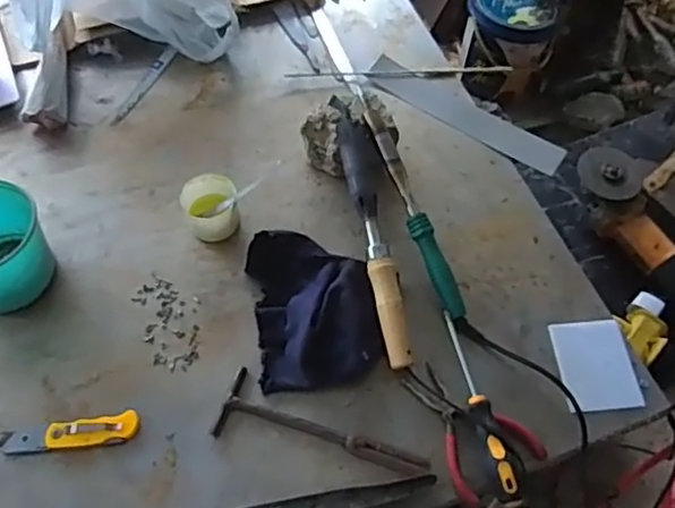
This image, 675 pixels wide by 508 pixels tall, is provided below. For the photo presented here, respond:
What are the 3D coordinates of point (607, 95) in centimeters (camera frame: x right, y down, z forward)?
(70.8, -41.4, 173.5)

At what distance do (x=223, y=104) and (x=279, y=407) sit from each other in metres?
0.450

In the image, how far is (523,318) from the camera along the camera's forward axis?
769 mm

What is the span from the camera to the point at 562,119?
1.742 meters

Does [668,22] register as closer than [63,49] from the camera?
No

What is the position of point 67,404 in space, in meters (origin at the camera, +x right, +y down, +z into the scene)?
(-0.289, 0.161, 0.708)

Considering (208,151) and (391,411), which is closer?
(391,411)

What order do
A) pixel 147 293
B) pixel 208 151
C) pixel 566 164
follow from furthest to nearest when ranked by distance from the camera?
1. pixel 566 164
2. pixel 208 151
3. pixel 147 293

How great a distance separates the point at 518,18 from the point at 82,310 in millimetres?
1279

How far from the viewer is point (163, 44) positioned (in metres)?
0.953

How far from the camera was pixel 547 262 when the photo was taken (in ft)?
2.656

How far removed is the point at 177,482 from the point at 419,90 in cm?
60.9

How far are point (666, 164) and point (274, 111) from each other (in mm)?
627

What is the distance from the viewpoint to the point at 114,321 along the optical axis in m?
0.758

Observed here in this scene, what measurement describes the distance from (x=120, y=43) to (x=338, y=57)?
0.316m

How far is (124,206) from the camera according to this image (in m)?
0.839

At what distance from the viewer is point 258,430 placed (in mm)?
694

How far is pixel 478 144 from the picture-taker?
0.900 metres

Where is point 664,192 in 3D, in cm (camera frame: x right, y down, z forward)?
(52.1, -9.8, 105.6)

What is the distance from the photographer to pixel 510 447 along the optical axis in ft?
2.233

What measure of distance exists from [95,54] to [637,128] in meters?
0.895

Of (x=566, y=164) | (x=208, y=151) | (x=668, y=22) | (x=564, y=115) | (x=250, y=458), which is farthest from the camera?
(x=668, y=22)
